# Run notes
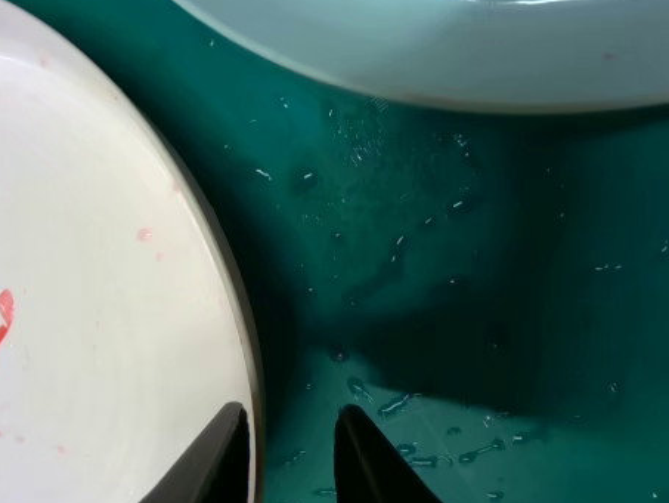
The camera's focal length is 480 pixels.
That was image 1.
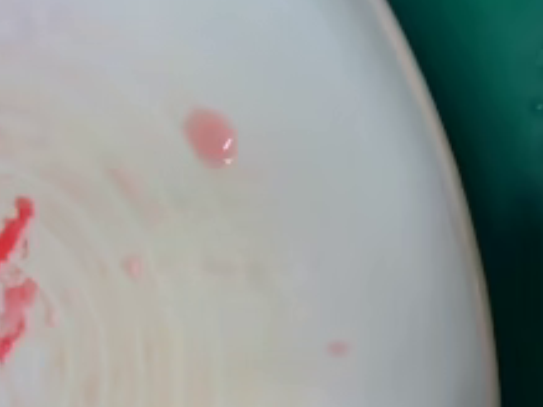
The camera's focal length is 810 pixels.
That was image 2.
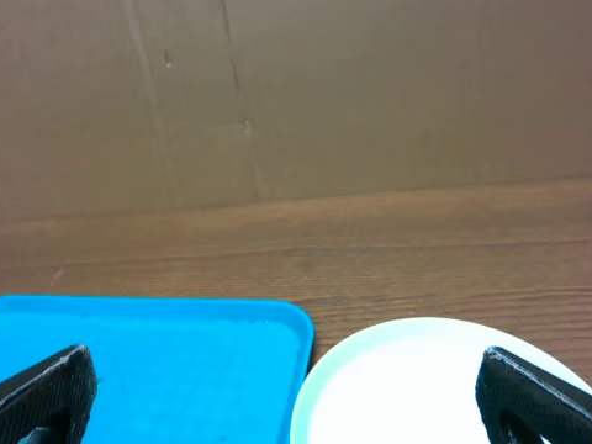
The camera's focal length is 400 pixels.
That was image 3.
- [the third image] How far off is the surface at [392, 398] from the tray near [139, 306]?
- The segment joining the tray near [139, 306] and the surface at [392, 398] has a length of 10.5 in.
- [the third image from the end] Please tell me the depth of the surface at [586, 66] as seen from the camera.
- The surface at [586, 66] lies at roughly 3.3 in from the camera.
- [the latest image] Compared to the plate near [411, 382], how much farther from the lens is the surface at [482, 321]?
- From the viewpoint, the surface at [482, 321] is farther than the plate near [411, 382] by approximately 2.1 in.
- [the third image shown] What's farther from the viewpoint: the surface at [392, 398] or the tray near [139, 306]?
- Of the pair the surface at [392, 398] and the tray near [139, 306], the one farther out is the tray near [139, 306].
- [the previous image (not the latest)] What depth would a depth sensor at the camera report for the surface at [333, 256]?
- The distance from the camera to the surface at [333, 256] is 4.2 in.
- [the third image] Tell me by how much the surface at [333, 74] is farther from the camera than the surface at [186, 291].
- How much farther the surface at [333, 74] is than the surface at [186, 291] from the camera: 4.1 in.
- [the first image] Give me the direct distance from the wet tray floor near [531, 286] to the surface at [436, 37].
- The real-world distance between the wet tray floor near [531, 286] and the surface at [436, 37] is approximately 1.9 in.
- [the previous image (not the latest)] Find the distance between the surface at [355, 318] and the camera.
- The camera sees the surface at [355, 318] at a depth of 4.2 in.
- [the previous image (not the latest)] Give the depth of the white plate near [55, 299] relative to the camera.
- The white plate near [55, 299] has a depth from the camera of 5.3 in.
